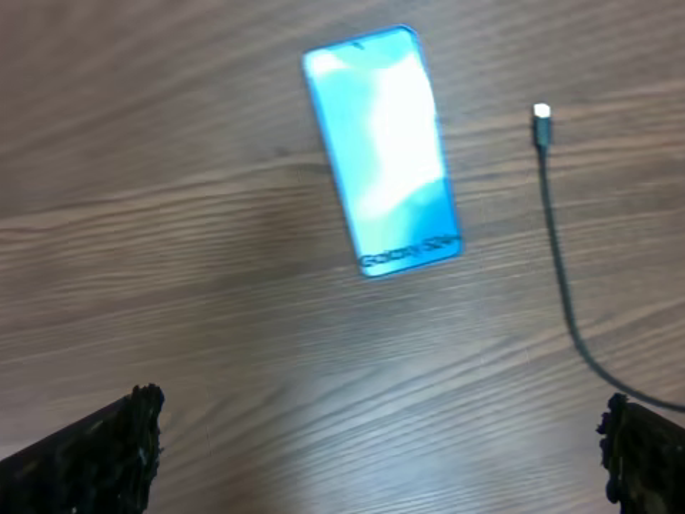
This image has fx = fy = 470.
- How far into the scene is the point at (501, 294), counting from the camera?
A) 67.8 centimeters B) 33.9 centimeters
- B)
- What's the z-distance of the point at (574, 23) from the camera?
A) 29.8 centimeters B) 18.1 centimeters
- A)
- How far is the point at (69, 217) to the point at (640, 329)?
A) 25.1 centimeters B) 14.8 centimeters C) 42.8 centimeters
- C)
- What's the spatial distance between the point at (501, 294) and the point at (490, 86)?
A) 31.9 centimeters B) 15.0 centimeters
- B)
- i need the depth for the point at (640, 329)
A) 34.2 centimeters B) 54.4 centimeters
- A)
